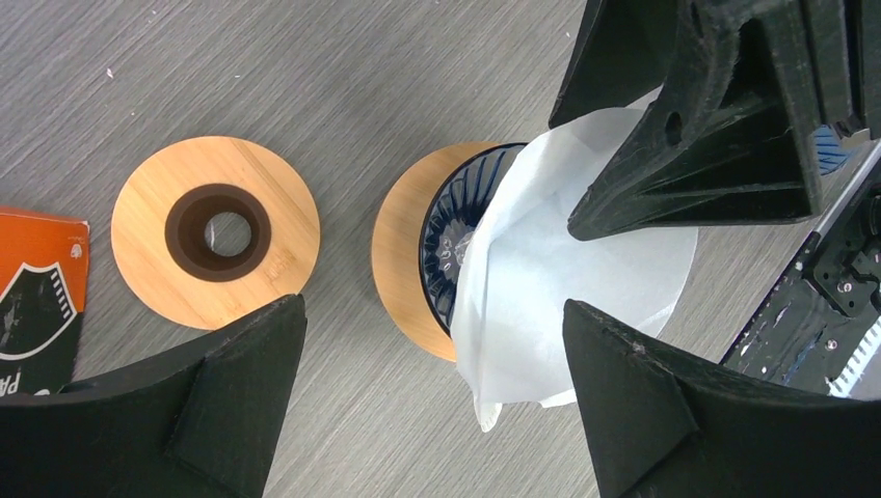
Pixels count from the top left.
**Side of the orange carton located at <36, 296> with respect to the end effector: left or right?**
left

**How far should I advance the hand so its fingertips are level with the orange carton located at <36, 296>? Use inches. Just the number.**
2.0

